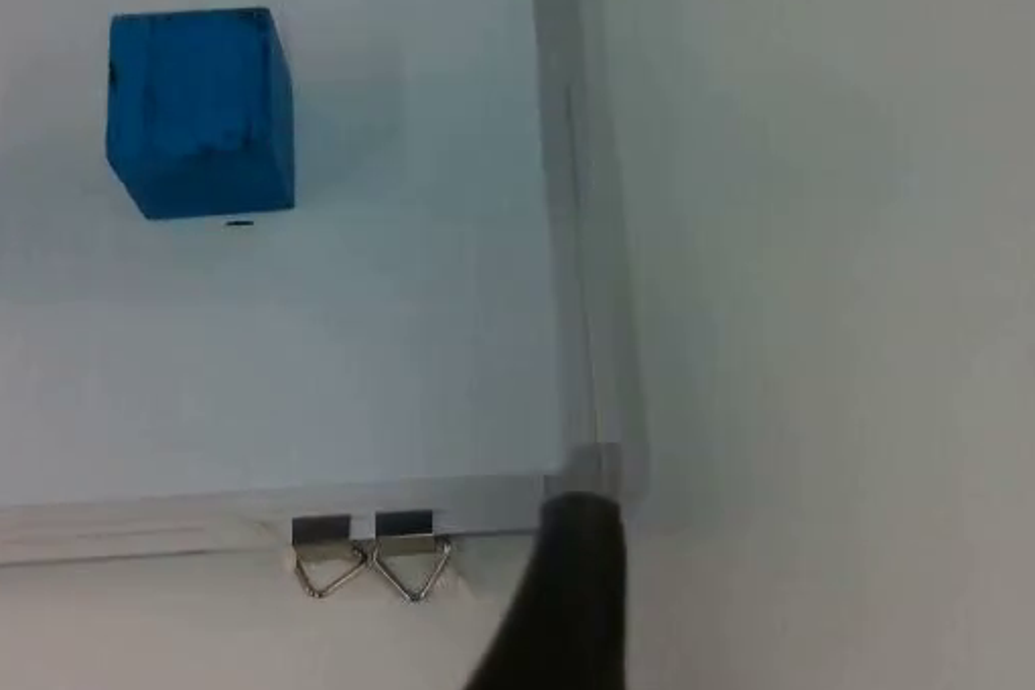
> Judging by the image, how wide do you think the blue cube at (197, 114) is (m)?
0.059
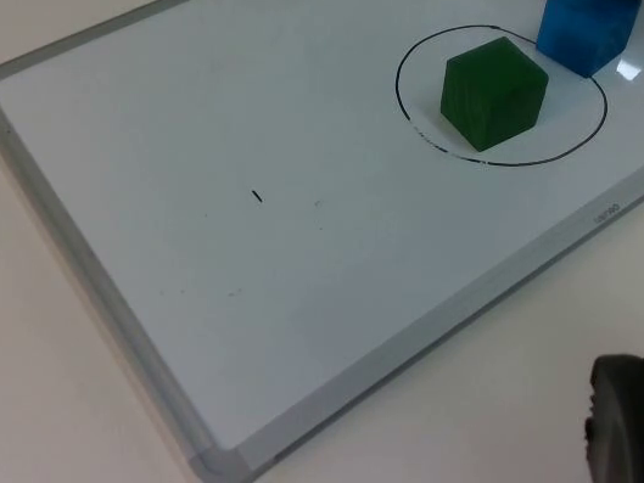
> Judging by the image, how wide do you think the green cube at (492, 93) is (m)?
0.072
